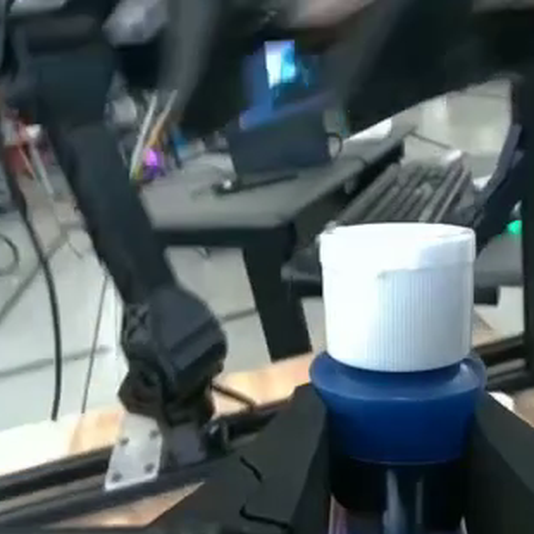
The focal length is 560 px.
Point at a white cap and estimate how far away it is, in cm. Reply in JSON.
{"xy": [395, 266], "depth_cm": 8.8}
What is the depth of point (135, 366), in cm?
48.3
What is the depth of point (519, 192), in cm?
47.5
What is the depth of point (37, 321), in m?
3.135
